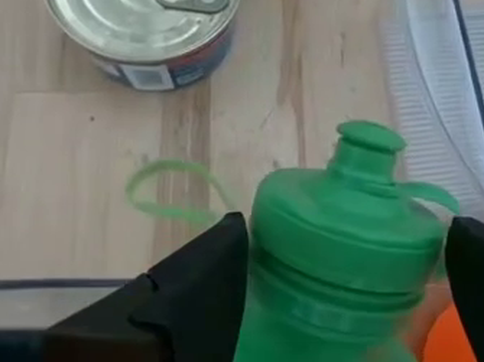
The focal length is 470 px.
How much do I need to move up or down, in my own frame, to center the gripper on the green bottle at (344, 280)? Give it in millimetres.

down 4 millimetres

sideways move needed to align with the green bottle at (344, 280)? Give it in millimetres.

left 1 millimetre

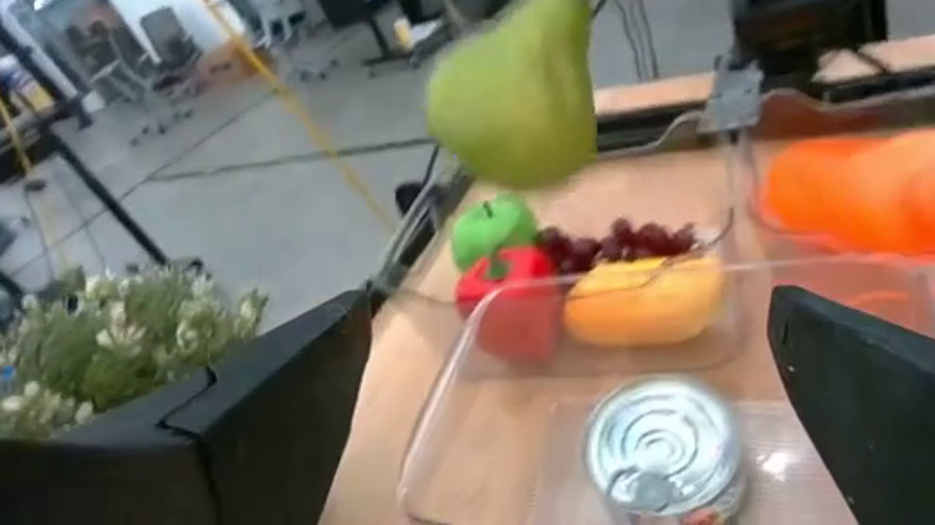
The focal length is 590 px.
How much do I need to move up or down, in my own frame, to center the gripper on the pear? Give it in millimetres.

up 16 millimetres

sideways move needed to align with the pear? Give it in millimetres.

left 11 millimetres

